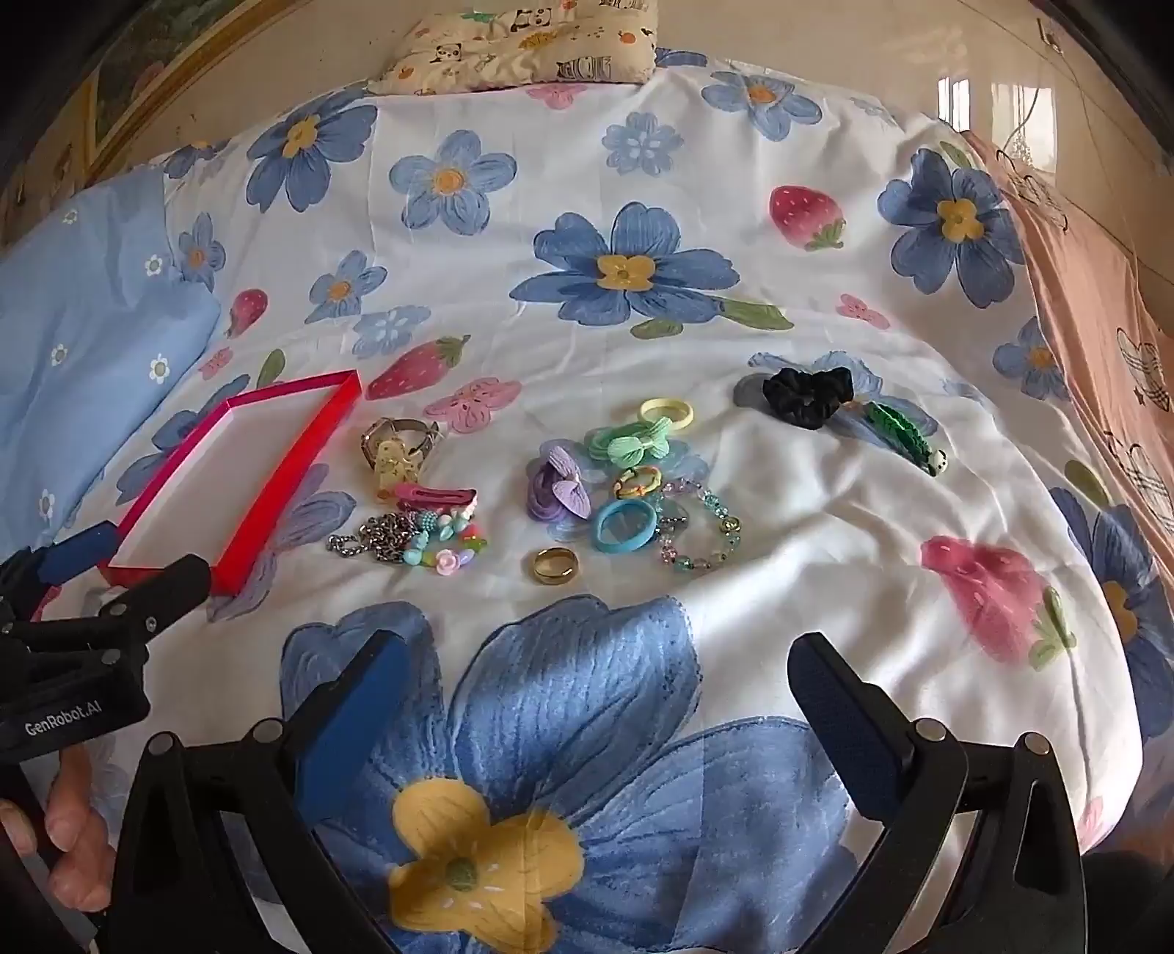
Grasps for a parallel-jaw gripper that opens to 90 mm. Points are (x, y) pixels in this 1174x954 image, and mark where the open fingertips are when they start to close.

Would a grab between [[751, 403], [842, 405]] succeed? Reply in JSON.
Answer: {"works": false, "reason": "finger_hits_object"}

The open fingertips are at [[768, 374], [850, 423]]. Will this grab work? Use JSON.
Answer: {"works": true}

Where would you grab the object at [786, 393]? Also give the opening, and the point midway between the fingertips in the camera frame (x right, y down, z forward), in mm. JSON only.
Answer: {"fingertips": [[751, 386], [857, 412]], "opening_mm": 86, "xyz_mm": [159, -79, 313]}

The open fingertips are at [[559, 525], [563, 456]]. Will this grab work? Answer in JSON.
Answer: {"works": true}

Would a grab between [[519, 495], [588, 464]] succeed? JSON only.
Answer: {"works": true}

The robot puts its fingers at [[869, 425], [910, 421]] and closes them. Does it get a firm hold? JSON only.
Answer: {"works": true}

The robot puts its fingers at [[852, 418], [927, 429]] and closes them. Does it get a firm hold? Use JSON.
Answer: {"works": true}

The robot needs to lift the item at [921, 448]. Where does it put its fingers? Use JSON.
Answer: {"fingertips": [[867, 428], [916, 423]]}

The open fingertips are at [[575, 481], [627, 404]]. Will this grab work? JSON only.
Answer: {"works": false, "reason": "slips"}

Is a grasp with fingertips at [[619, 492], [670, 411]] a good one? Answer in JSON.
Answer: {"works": true}

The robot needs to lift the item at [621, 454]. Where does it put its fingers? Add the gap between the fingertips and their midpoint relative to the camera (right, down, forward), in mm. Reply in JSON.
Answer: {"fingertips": [[628, 420], [632, 478]], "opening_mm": 60, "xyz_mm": [22, -36, 288]}

